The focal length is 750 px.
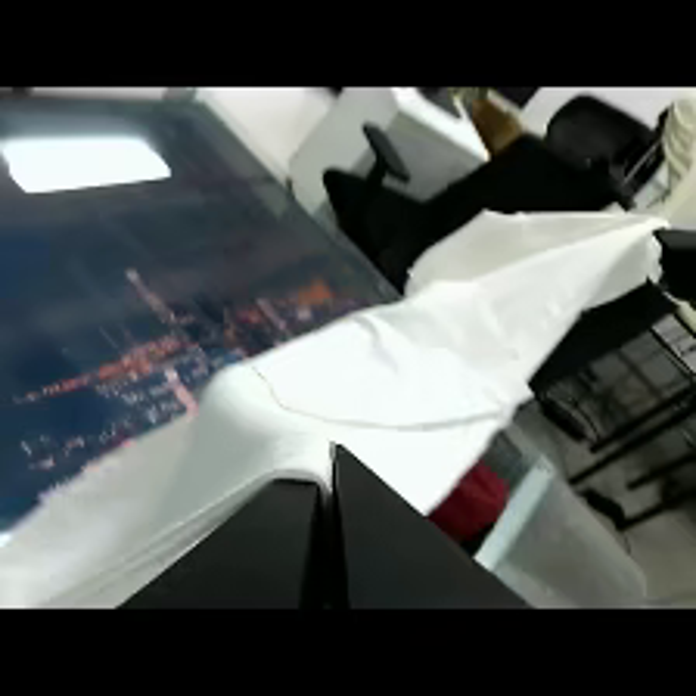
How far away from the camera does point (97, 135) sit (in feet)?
3.451

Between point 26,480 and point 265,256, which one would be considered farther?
point 265,256

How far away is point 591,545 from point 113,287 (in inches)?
33.44

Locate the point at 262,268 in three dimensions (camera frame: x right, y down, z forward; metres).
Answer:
(-0.091, -0.135, 1.103)

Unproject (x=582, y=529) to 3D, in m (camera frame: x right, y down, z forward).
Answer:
(0.422, 0.278, 1.221)

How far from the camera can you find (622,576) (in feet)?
3.967

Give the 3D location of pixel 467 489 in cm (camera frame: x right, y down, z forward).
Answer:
(18.2, 16.5, 95.0)

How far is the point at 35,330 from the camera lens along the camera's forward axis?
0.767 meters

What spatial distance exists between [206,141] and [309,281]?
30.2 centimetres

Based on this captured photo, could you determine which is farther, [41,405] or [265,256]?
[265,256]

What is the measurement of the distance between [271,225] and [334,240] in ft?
0.463

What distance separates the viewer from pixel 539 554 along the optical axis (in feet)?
3.582

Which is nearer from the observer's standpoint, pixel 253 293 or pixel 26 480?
pixel 26 480

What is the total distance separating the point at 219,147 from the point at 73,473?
72.6 cm

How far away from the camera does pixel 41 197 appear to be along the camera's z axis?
89.9 centimetres

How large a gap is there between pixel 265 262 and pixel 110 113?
0.319m

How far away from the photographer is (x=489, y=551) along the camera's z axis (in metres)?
1.014

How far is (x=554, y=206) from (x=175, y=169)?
120.4 centimetres

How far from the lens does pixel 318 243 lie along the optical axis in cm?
125.5

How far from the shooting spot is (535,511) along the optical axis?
1.164 meters

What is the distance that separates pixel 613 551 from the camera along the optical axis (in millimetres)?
1237
